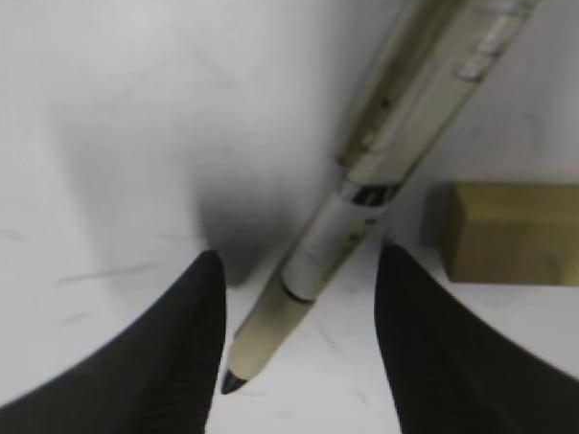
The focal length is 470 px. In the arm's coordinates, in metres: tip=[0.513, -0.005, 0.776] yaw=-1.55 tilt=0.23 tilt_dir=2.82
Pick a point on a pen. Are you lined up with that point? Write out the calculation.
Pen: pixel (418, 79)
Spot straight below the gripper: (301, 284)
Gap right in the image: about 0.021 m
Gap up in the image: about 0.057 m
Image right, in the arm's axes = (cos(yaw), sin(yaw)) = (cos(-1.55), sin(-1.55)) = (0.021, -1.000)
Image up, in the arm's axes = (-sin(yaw), cos(yaw)) = (1.000, 0.021)
Move = gap right * image right + gap up * image up = 0.021 * (0.021, -1.000) + 0.057 * (1.000, 0.021) = (0.057, -0.020) m
Target = tip + move = (0.513, -0.005) + (0.057, -0.020) = (0.570, -0.025) m
Distance to move = sqrt(0.057^2 + (-0.020)^2) = 0.060 m
Lined up (within 0.02 m)? 0.060 >= 0.02, so no
